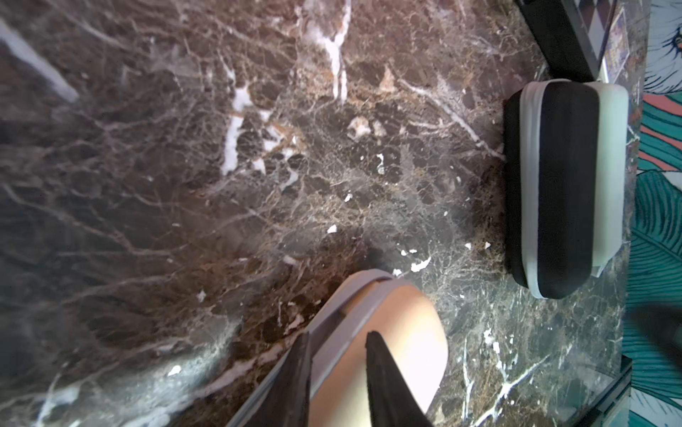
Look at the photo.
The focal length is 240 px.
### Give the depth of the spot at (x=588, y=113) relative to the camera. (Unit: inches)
7.7 in

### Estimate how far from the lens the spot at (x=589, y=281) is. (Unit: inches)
13.8 in

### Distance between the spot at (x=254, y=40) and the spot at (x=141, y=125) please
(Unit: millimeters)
61 mm

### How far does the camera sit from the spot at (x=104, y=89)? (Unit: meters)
0.089 m

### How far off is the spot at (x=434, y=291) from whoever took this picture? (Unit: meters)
0.186 m

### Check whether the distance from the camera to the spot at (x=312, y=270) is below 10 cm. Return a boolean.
false

